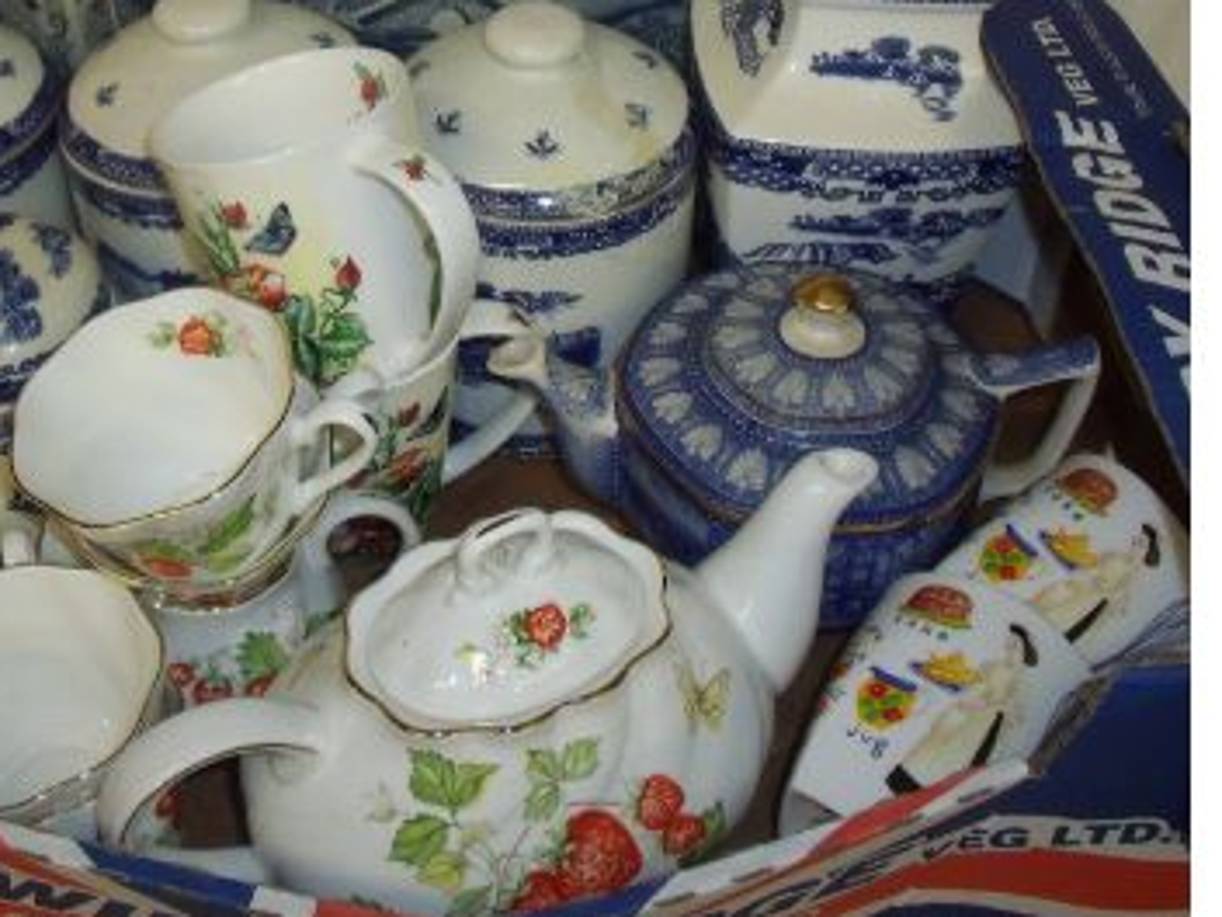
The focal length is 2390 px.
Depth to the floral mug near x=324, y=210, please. From where the picture was taken, the floral mug near x=324, y=210 is about 809mm away.
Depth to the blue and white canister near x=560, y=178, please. From where the picture was taken, the blue and white canister near x=560, y=178 is about 876mm away.
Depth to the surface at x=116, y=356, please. From where the picture was taken, the surface at x=116, y=356 is about 837mm away.
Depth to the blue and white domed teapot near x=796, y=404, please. From where the picture was taken, the blue and white domed teapot near x=796, y=404 is about 840mm away.
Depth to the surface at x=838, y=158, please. From where the picture was taken, the surface at x=838, y=158 is about 882mm away.
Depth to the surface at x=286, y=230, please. From where the picture was taken, the surface at x=286, y=230 is about 810mm away.
